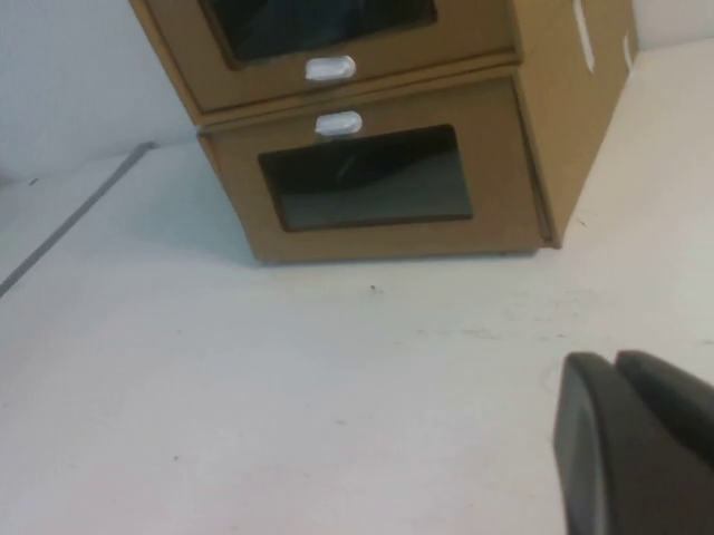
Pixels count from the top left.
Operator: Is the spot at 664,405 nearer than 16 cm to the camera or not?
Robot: yes
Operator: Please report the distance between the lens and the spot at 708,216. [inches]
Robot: approx. 18.0 in
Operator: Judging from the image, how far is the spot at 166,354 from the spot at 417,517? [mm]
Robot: approx. 298 mm
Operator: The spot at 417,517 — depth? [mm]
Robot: approx. 346 mm
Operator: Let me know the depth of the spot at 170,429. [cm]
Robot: approx. 48.3 cm
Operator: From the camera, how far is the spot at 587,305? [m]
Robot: approx. 0.429 m
